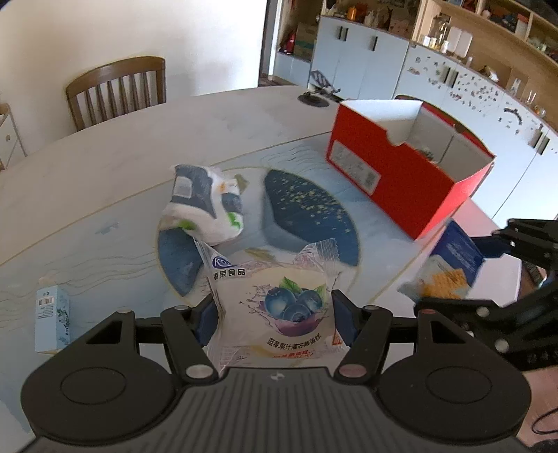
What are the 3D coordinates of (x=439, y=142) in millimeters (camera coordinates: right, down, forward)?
(360, -199, 473)

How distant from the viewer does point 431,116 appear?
46.1 cm

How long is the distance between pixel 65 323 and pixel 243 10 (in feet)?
4.61

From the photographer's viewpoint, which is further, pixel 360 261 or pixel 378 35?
pixel 378 35

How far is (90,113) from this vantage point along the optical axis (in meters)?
0.83

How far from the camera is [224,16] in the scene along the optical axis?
35.90 inches

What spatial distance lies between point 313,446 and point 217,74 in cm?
143.5

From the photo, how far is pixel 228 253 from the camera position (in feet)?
0.93

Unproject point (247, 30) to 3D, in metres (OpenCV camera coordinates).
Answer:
(-0.152, -1.033, 1.039)

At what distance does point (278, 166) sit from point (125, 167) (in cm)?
25.1

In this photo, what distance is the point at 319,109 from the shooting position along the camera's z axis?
23.00 inches

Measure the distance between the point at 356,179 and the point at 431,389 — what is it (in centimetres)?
37.2

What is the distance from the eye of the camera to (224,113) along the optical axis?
0.51 meters

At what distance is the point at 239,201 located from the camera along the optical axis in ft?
1.03

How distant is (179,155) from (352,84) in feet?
7.50

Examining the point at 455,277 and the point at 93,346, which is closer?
the point at 93,346

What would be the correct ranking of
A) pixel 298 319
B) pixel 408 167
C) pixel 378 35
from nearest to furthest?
pixel 298 319
pixel 408 167
pixel 378 35

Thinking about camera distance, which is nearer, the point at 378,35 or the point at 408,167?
the point at 408,167

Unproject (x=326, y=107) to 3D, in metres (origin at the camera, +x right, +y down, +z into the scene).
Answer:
(0.127, -0.321, 0.607)

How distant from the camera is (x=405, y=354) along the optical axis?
22.4 cm

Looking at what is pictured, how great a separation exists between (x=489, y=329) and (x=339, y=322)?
8.6cm

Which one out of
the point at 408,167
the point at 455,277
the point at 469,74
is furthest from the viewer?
the point at 469,74

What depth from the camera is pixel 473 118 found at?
1353mm
